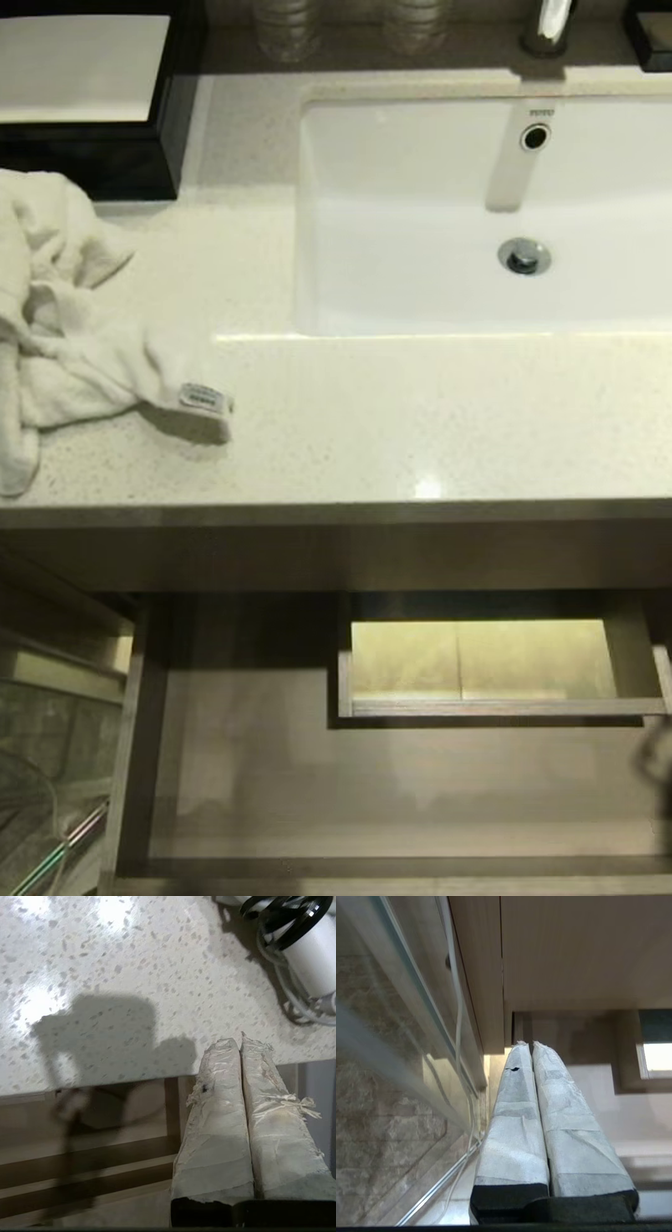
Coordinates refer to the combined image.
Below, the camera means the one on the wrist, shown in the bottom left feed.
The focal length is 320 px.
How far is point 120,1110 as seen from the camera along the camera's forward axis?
0.79 m

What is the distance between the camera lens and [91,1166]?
2.553 ft

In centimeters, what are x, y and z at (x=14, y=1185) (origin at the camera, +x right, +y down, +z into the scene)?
(-33.1, 26.6, 73.1)

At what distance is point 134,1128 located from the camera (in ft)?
2.63

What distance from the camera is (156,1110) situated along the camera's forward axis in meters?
0.81

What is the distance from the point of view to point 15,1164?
73.5 cm

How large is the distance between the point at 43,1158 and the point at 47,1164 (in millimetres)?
15

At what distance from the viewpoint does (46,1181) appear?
2.432 ft

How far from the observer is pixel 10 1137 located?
28.52 inches

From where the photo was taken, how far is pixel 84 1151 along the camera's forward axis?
77.7 centimetres

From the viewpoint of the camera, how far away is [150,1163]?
32.28 inches

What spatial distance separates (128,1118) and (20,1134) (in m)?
0.23

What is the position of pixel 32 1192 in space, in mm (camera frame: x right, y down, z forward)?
(-294, 283, 733)

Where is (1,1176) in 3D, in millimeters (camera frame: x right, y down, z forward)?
(-354, 243, 724)
